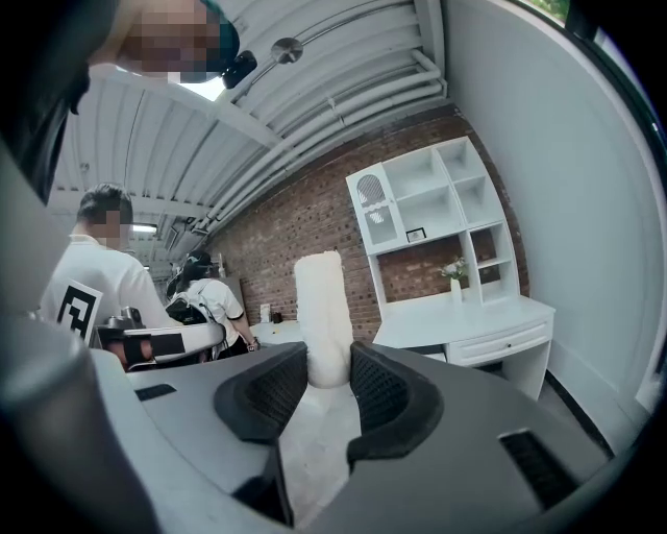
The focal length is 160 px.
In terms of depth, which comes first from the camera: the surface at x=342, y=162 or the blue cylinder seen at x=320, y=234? blue cylinder not found
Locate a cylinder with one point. x=322, y=314
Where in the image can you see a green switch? green switch not visible
